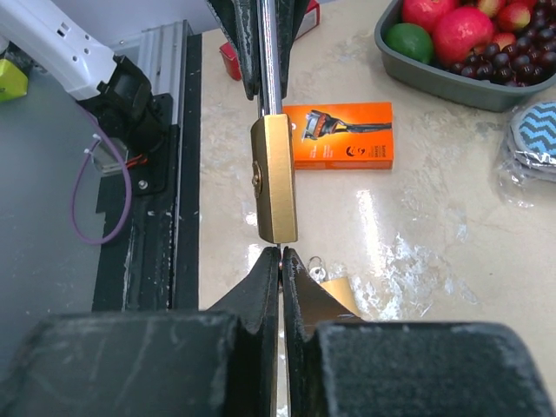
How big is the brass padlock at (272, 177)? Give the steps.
True size: about 4.5 cm
Edge pixels: (269, 114), (277, 243)
Size in the image = sqrt((277 - 269)^2 + (243 - 114)^2) = 129 px
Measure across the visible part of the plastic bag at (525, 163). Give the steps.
True size: about 12.1 cm
Edge pixels: (525, 108), (525, 206)
Size in the image = 206 - 108 = 98 px
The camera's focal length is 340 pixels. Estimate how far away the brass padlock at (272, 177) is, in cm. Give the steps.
Depth = focal length * true size / size in the image = 340 * 4.5 / 129 = 11.9 cm
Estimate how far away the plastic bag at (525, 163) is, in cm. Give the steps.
Depth = focal length * true size / size in the image = 340 * 12.1 / 98 = 42.0 cm
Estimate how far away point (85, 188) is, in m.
0.553
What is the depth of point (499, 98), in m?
0.442
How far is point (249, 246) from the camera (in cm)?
46.5
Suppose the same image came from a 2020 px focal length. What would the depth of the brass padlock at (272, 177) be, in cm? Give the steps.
Depth = focal length * true size / size in the image = 2020 * 4.5 / 129 = 70.5 cm
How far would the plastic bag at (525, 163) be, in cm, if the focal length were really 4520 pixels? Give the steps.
Depth = focal length * true size / size in the image = 4520 * 12.1 / 98 = 558.1 cm
